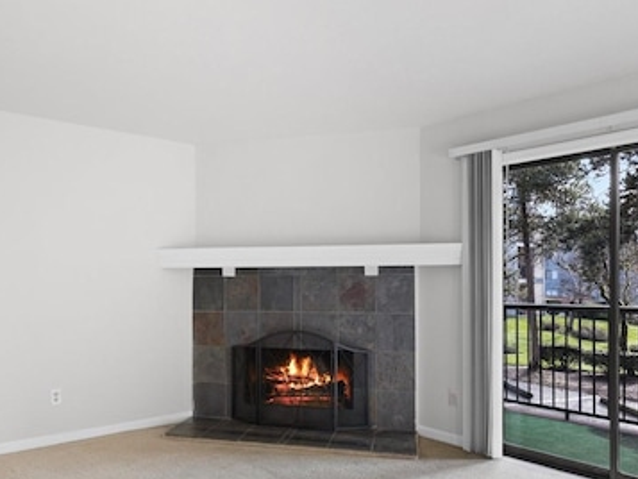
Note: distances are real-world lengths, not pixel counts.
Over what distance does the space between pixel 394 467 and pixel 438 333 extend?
1097 millimetres

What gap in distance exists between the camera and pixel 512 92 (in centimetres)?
365

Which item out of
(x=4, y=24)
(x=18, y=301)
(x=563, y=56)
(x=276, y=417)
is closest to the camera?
(x=4, y=24)

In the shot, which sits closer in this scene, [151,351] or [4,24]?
[4,24]

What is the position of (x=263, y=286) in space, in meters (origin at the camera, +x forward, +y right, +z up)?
(4.53, -0.46, -0.39)

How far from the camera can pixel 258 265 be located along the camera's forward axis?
4.38 meters

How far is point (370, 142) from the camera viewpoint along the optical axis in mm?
4494

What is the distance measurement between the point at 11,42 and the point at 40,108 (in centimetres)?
107

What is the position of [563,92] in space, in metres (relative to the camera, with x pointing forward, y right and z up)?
(3.65, 1.44, 0.86)

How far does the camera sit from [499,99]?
12.4 feet

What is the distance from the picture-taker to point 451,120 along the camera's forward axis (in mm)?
4210

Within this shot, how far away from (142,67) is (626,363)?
3794 millimetres

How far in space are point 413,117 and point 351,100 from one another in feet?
1.94

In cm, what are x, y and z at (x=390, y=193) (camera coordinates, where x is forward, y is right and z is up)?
(444, 53, 33)

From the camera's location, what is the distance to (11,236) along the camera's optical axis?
3722 millimetres

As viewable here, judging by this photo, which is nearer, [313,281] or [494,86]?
[494,86]

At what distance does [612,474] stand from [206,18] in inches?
131

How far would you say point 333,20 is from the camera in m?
2.62

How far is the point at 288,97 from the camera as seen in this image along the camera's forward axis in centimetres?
365

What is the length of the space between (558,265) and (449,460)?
1.57 m

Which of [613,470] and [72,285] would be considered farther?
[72,285]

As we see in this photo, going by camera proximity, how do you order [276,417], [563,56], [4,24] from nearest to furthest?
[4,24] → [563,56] → [276,417]

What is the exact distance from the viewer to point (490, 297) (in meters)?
3.86
